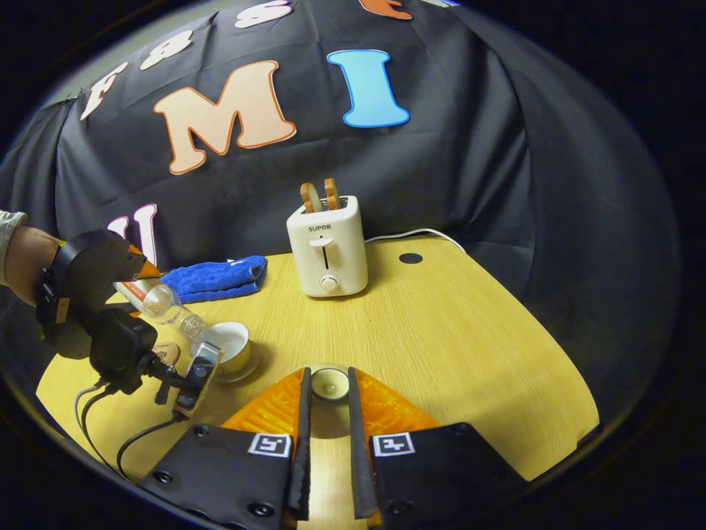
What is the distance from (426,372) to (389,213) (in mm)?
481

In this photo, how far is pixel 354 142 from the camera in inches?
21.25

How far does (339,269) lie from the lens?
409 mm

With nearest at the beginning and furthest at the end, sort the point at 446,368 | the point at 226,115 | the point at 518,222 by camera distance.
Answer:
the point at 446,368 → the point at 226,115 → the point at 518,222

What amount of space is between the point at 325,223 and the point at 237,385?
30.6 centimetres

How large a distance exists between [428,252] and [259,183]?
505 millimetres

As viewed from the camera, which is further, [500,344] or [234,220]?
[234,220]

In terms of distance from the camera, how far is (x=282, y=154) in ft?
1.807

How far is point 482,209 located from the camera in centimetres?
59.7

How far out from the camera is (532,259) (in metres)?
0.612

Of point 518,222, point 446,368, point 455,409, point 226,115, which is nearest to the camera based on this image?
point 455,409

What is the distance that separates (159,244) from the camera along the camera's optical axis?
2.125 feet

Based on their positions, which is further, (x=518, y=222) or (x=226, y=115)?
(x=518, y=222)

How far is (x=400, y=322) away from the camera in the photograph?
35.4 cm

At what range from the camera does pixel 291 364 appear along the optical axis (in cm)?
29.1

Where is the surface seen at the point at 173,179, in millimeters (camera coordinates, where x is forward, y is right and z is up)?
(531, -547, 309)

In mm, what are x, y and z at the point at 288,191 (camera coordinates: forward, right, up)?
(609, -174, 232)

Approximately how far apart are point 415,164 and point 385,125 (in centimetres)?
14.1

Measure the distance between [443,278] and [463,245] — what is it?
0.889 ft

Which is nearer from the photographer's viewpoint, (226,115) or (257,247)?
(226,115)

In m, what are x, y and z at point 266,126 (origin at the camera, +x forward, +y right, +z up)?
(0.496, -0.217, 0.422)

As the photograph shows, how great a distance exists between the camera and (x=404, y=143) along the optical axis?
52.8 cm

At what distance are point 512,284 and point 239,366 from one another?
806mm
